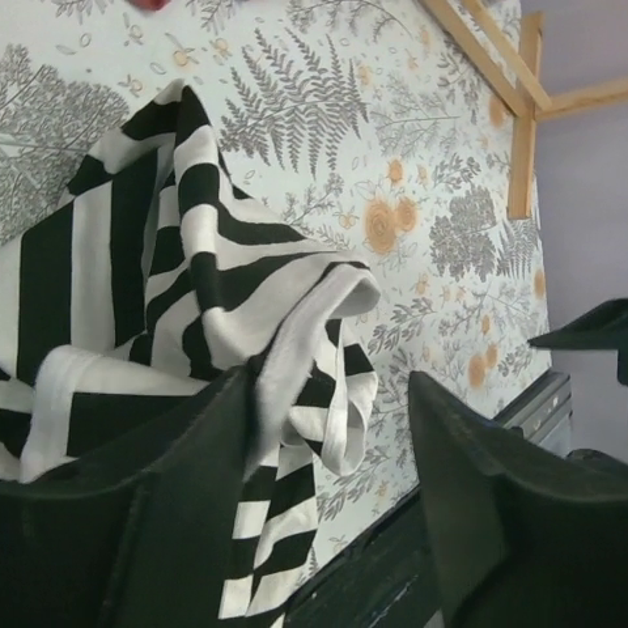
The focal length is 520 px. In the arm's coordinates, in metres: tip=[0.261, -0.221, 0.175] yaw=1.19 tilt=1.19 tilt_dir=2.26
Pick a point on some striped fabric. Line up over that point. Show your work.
Striped fabric: pixel (118, 327)
Going straight down, the gripper lands at: (85, 369)
Error right in the image ≈ 0.003 m
Error up in the image ≈ 0.020 m
Image right, in the arm's axes = (cos(yaw), sin(yaw)) = (cos(1.19), sin(1.19)) = (0.372, 0.928)
Image up, in the arm's axes = (-sin(yaw), cos(yaw)) = (-0.928, 0.372)
Move = error right × image right + error up × image up = 0.003 × (0.372, 0.928) + 0.020 × (-0.928, 0.372) = (-0.017, 0.010) m
Goal = tip + move = (0.261, -0.221) + (-0.017, 0.010) = (0.244, -0.211) m
Length of the move = √((-0.017)² + 0.010²) = 0.01972 m
Lined up before the move (within 0.02 m)? 0.01972 < 0.02, so yes
